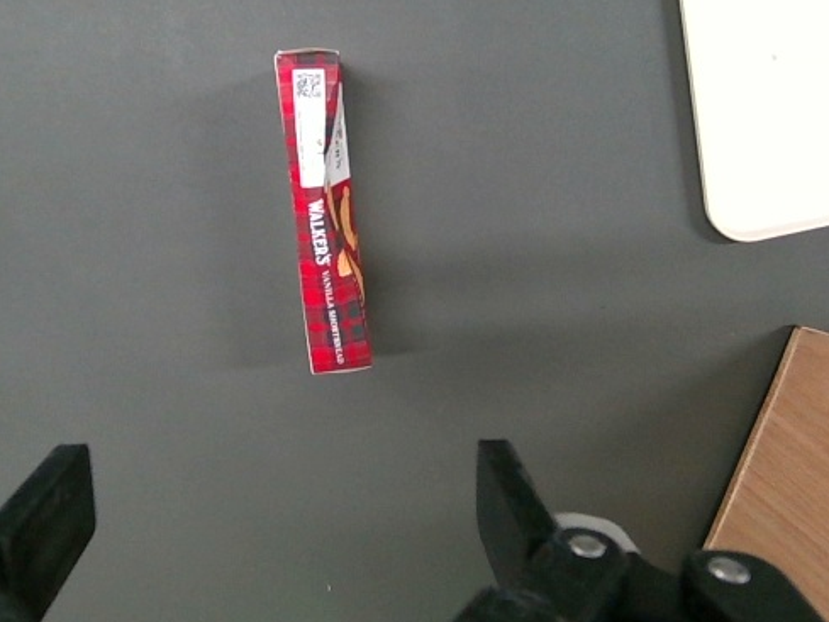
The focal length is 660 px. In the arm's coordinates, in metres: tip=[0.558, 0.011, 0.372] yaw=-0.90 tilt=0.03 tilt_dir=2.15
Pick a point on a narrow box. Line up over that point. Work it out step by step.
Narrow box: at (328, 233)
Going straight down, the gripper lands at: (318, 248)
Error right in the picture ≈ 0.006 m
Error up in the picture ≈ 0.009 m
Picture right, in the arm's axes = (cos(yaw), sin(yaw)) = (cos(-0.90), sin(-0.90)) = (0.622, -0.783)
Picture up, in the arm's axes = (-sin(yaw), cos(yaw)) = (0.783, 0.622)
Move = error right · picture right + error up · picture up = 0.006 · (0.622, -0.783) + 0.009 · (0.783, 0.622) = (0.011, 0.001) m
Target = tip + move = (0.558, 0.011) + (0.011, 0.001) = (0.569, 0.012) m
Length of the move = √(0.011² + 0.001²) = 0.011 m
Lined up already (within 0.02 m)? 0.011 < 0.02, so yes
